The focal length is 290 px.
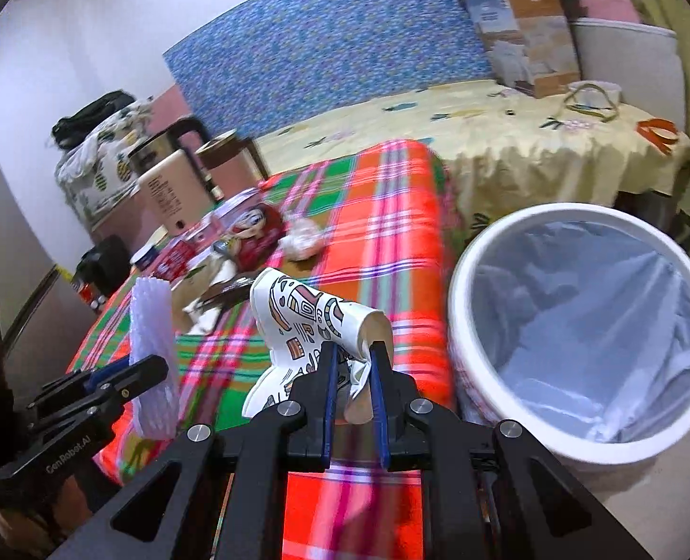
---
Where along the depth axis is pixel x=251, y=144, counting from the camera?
Around 45.4 centimeters
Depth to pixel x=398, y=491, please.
Around 12.0 centimeters
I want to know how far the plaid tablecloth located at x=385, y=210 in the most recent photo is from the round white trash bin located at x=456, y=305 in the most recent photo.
Around 16.3 centimeters
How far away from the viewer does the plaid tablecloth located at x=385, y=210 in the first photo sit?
Around 31.8 centimeters
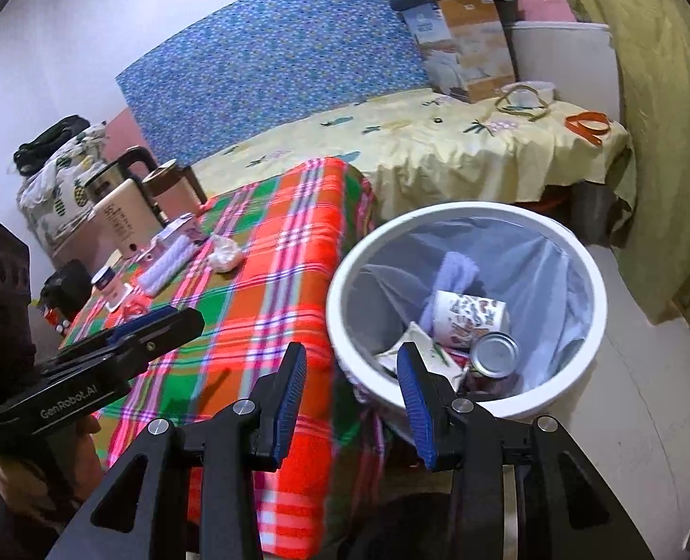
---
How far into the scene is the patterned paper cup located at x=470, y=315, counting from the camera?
Around 28.7 centimeters
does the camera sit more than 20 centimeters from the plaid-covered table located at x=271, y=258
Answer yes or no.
Yes
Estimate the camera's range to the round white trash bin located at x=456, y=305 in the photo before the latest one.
Around 18.9 centimeters
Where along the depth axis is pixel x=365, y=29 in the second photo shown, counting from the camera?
Around 107.9 centimeters
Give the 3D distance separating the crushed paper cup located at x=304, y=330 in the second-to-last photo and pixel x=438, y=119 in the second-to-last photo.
Around 89.9 centimeters
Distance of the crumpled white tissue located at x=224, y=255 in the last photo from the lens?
Around 32.6 centimeters
